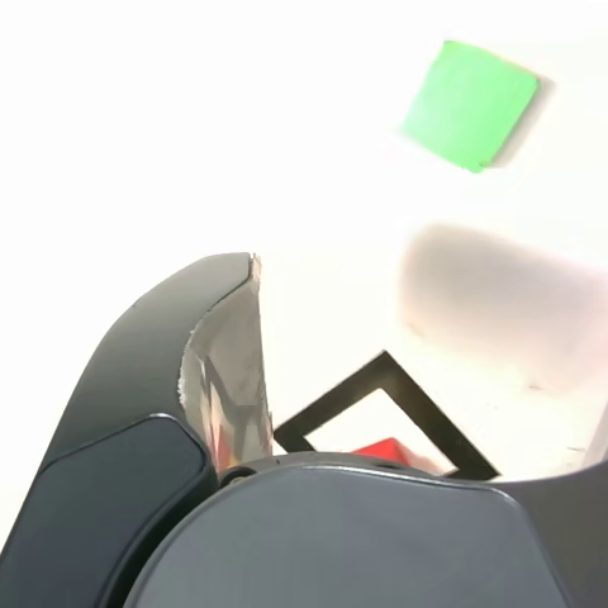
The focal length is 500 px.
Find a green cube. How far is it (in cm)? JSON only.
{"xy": [469, 104], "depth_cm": 19.7}
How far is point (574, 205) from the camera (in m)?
0.230
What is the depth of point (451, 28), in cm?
21.4
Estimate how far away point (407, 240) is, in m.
0.255
